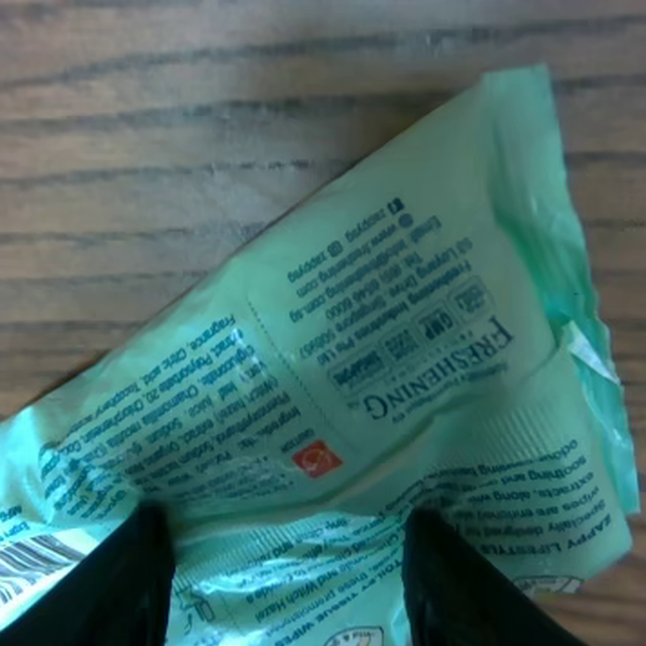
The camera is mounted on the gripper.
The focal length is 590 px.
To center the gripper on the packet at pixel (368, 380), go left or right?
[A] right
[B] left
A

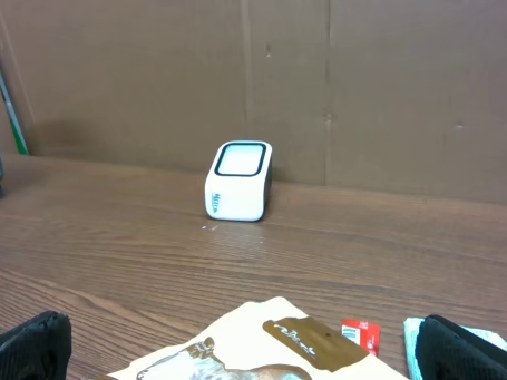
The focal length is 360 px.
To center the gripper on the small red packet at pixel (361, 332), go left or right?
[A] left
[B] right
B

